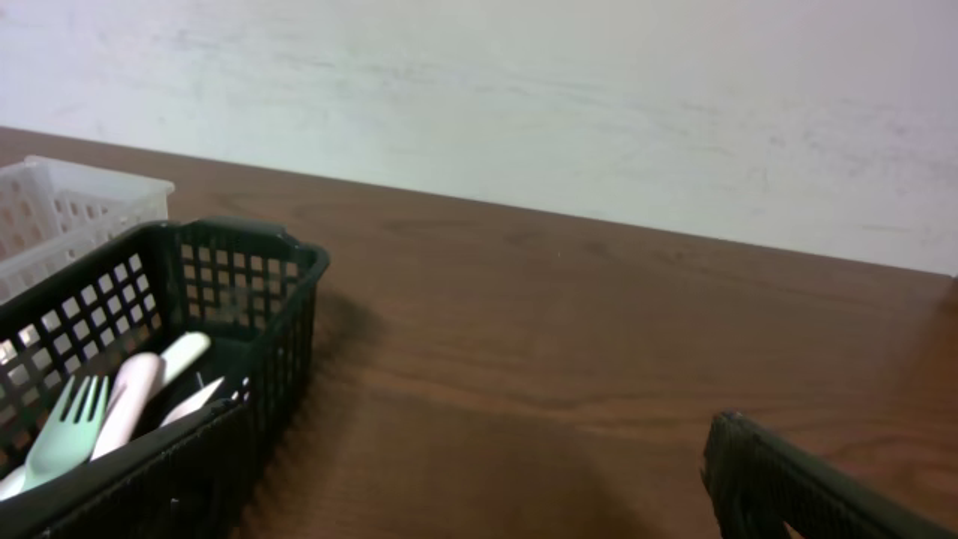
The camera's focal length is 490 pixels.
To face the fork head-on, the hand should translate 20.9 centimeters left and 11.4 centimeters down.
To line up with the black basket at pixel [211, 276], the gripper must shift left.
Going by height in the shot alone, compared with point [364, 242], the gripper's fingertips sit lower.
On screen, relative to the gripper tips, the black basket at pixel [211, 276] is higher.
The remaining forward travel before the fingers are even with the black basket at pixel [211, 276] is 22.2 centimeters.
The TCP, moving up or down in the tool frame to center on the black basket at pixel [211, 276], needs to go 7.0 centimeters down.
